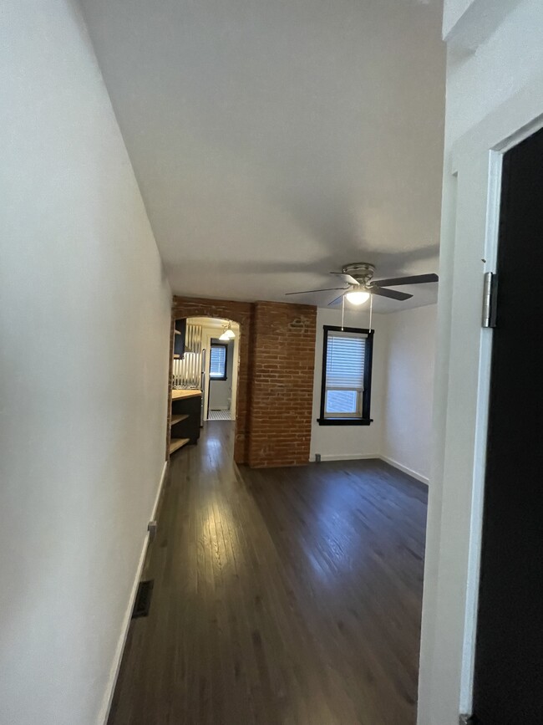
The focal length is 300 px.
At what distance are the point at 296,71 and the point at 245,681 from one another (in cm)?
258

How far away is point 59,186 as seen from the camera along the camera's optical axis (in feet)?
2.42

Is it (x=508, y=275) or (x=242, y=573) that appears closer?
(x=508, y=275)

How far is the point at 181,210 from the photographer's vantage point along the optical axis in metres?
1.87

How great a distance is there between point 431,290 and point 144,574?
4094mm

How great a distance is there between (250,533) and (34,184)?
2.96 m

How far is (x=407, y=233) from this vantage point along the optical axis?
208cm

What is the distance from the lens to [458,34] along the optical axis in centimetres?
59

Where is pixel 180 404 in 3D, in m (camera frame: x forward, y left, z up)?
(5.77, 1.78, -0.81)

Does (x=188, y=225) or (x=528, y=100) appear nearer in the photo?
(x=528, y=100)

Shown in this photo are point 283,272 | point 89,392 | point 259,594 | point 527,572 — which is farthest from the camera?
point 283,272

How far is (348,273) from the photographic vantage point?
2.74 meters

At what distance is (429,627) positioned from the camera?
2.08 ft

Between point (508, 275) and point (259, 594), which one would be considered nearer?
point (508, 275)

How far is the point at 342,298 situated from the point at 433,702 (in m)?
3.48

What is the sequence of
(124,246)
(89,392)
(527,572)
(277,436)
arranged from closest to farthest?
(527,572) → (89,392) → (124,246) → (277,436)

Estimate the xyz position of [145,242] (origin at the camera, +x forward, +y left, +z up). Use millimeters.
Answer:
(1942, 822, 786)

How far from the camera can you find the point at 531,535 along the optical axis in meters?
0.46

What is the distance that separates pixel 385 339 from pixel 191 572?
4.62 metres

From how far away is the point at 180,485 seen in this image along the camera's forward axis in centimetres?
383

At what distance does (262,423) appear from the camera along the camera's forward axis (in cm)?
468

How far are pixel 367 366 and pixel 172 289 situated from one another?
3555 millimetres

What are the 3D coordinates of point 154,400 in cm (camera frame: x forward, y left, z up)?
(282, 112, -37)
